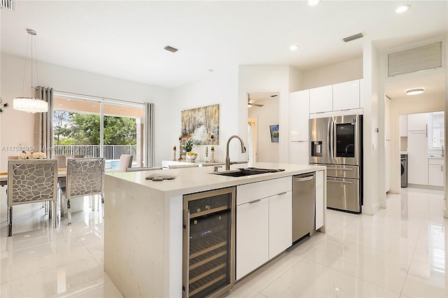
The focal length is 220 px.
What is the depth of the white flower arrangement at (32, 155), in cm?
311.5
